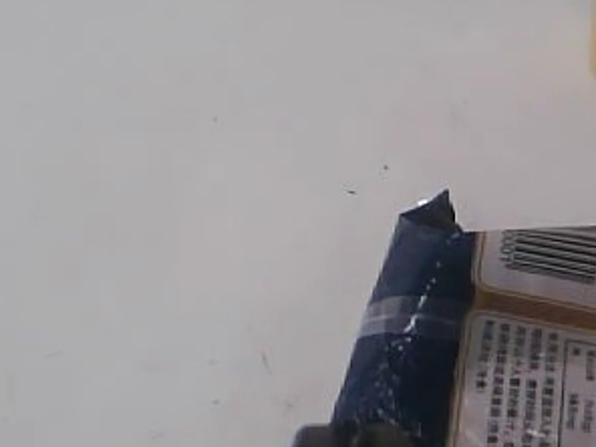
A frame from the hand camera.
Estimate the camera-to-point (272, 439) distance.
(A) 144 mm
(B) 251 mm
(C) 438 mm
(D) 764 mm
B
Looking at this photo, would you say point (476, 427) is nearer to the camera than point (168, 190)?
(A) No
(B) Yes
B
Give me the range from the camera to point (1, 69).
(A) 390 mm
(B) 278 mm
A
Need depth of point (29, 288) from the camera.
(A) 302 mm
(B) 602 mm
A
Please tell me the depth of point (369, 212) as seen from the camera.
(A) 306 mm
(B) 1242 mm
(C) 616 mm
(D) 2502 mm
A
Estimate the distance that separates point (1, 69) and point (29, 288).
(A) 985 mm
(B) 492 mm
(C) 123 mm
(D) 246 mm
C
